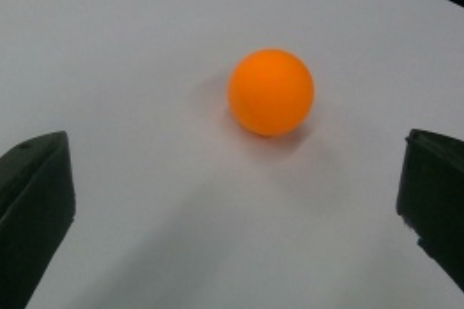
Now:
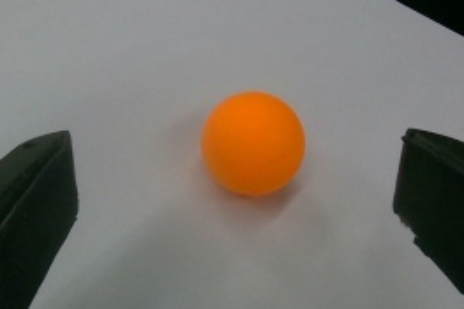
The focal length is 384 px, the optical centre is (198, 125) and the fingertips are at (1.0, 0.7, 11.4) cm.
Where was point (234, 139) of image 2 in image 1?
[256, 87]
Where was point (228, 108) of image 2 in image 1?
[250, 63]
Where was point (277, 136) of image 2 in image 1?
[292, 86]
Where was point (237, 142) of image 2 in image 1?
[258, 89]
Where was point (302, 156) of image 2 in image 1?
[312, 102]
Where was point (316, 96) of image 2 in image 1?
[325, 59]
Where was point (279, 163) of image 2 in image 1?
[293, 108]
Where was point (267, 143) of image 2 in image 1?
[283, 89]
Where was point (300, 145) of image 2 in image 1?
[311, 93]
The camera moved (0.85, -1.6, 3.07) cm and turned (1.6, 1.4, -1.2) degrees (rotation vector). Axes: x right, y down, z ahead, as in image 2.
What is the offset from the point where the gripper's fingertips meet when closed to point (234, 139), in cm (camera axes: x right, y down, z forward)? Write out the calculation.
In image 1: (256, 87)
Lens distortion: small
Without the rotation = (256, 87) rotated by (-1.6, -1.4, 1.2) degrees = (247, 99)
Disparity in y = 99 − 139 = -40 px
Pixels from centre = 99 − 125 = -26 px
Depth = (focal length × move down − pixels from centre × move ahead) / disparity = (384 × (-1.6) − (-26) × 3.07) / (-40) = (-614.4 − (-79.82)) / (-40) = -534.58 / (-40) = 13.4 cm
Right of the camera = (x − centre x) × depth / focal length = (234 − 198) × 13.4 / 384 = 1.3 cm
Down from the camera = (y − centre y) × depth / focal length = (139 − 125) × 13.4 / 384 = 0.5 cm
From the fingertips = (right, down, depth) − fingertips = (1.3, 0.5, 13.4) − (1.0, 0.7, 11.4) = (0.3, -0.2, 2.0) cm
Between the fingers? no
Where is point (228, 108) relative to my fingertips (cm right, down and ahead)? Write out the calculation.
In image 1: (250, 63)
Lens distortion: small
Without the rotation = (250, 63) rotated by (-1.6, -1.4, 1.2) degrees = (241, 75)
Disparity in y = 75 − 108 = -33 px
Pixels from centre = 75 − 125 = -50 px
Depth = (focal length × move down − pixels from centre × move ahead) / disparity = (384 × (-1.6) − (-50) × 3.07) / (-33) = (-614.4 − (-153.5)) / (-33) = -460.9 / (-33) = 14.0 cm
Right of the camera = (x − centre x) × depth / focal length = (228 − 198) × 14.0 / 384 = 1.1 cm
Down from the camera = (y − centre y) × depth / focal length = (108 − 125) × 14.0 / 384 = -0.6 cm
From the fingertips = (right, down, depth) − fingertips = (1.1, -0.6, 14.0) − (1.0, 0.7, 11.4) = (0.1, -1.3, 2.6) cm
Between the fingers? no
